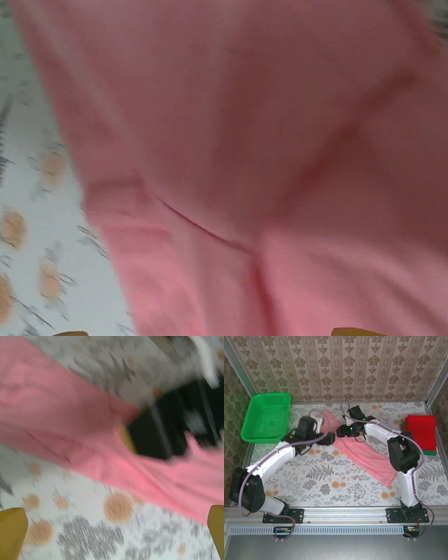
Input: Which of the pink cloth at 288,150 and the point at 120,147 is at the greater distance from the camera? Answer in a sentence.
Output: From the camera's viewpoint, the farther of the pink cloth at 288,150 and the point at 120,147 is the point at 120,147.
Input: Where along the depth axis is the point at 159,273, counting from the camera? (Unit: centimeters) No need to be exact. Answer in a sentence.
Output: Along the camera's viewing axis, the point at 159,273 is 17cm out.
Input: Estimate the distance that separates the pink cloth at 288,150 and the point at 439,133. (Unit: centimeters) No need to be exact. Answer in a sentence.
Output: The pink cloth at 288,150 and the point at 439,133 sit about 5cm from each other.
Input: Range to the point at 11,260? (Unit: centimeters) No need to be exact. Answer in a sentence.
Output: In camera coordinates, the point at 11,260 has a depth of 21cm.
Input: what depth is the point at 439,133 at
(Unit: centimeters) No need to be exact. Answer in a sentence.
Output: The point at 439,133 has a depth from the camera of 13cm.
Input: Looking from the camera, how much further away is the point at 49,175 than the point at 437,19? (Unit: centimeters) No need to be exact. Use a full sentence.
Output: The depth of the point at 49,175 minus the depth of the point at 437,19 comes out to 6cm.
